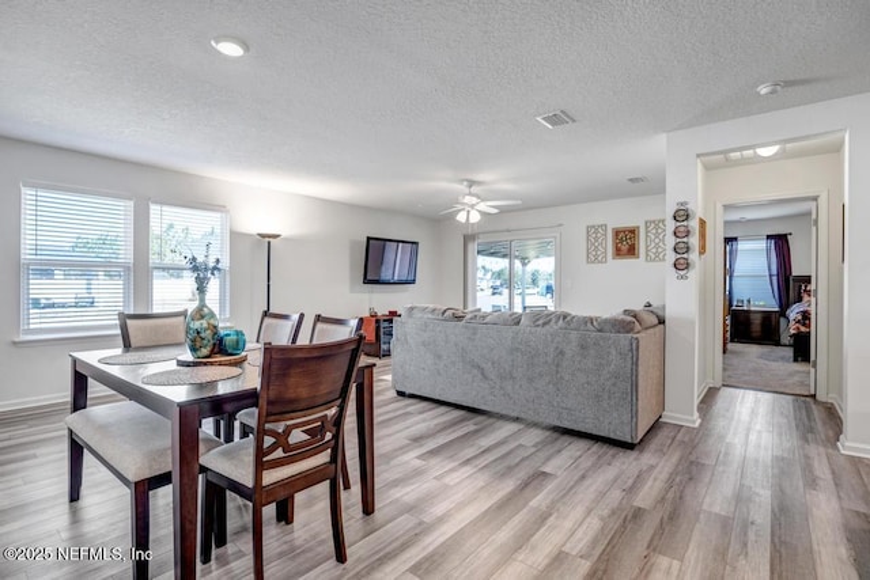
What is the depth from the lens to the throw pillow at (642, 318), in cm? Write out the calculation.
Edges: (623, 314), (655, 314)
Actual size across the view ≈ 25.1 cm
Size in the image = 655 - 623 = 32 px
Focal length ≈ 430 px
Distance = focal length × actual size / size in the image = 430 × 25.1 / 32 = 337.3 cm
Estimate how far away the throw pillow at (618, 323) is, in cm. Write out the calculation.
Edges: (596, 324), (639, 325)
Actual size across the view ≈ 30.5 cm
Size in the image = √((639 - 596)² + (325 - 324)²) = 43 px
Distance = focal length × actual size / size in the image = 430 × 30.5 / 43 = 305.0 cm
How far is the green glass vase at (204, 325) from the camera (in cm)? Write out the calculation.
Edges: (202, 291), (202, 358)
Actual size across the view ≈ 34.1 cm
Size in the image = 358 - 291 = 67 px
Distance = focal length × actual size / size in the image = 430 × 34.1 / 67 = 218.9 cm
